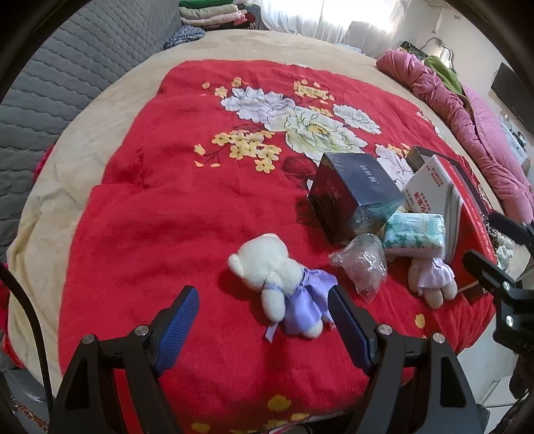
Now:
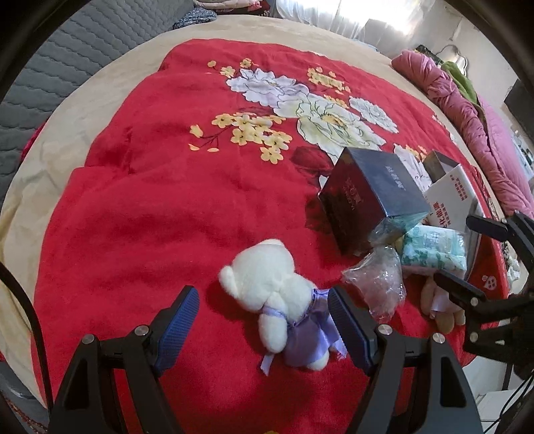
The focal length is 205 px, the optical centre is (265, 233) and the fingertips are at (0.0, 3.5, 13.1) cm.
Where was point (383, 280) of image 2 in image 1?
[364, 260]
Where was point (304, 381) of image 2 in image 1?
[303, 347]
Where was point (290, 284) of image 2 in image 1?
[285, 265]
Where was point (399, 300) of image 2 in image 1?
[382, 276]
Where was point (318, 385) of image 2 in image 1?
[315, 351]
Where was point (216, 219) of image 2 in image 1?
[223, 221]
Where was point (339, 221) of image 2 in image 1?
[325, 216]
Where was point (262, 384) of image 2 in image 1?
[268, 350]
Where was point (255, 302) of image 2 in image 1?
[258, 280]
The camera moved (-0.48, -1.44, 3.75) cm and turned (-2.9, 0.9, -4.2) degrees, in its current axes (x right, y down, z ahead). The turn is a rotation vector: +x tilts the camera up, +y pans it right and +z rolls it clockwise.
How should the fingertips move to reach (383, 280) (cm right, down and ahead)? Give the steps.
Same point in image 1: (364, 260)
Lens distortion: too large to triangulate
Depth ≈ 13.8 cm
Right of the camera ≈ 9.2 cm
Down from the camera ≈ 3.7 cm
Offset = (right, down, depth) − fingertips = (9.2, 3.7, 13.8) − (0.0, 3.5, 13.1) = (9.2, 0.2, 0.7) cm
Between the fingers? no
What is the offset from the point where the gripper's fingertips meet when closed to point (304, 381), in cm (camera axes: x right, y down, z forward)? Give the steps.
Same point in image 1: (303, 347)
Lens distortion: too large to triangulate
Depth ≈ 11.5 cm
Right of the camera ≈ 2.8 cm
Down from the camera ≈ 10.4 cm
Offset = (right, down, depth) − fingertips = (2.8, 10.4, 11.5) − (0.0, 3.5, 13.1) = (2.8, 6.9, -1.6) cm
Between the fingers? no
